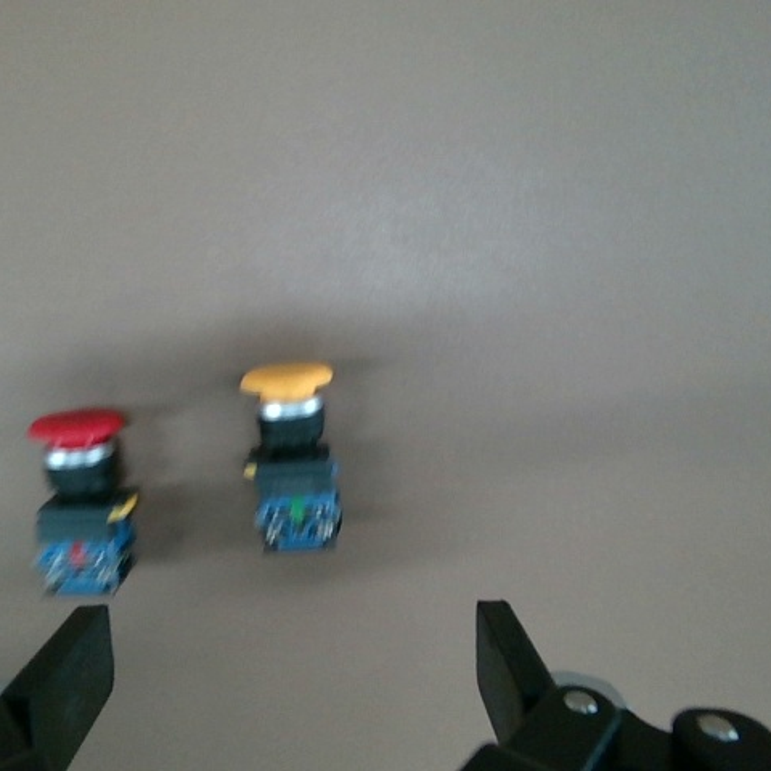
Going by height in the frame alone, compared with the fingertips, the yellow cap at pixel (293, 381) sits higher.
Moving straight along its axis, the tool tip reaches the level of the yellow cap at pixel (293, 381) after 4 in.
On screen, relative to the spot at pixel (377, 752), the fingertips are higher.
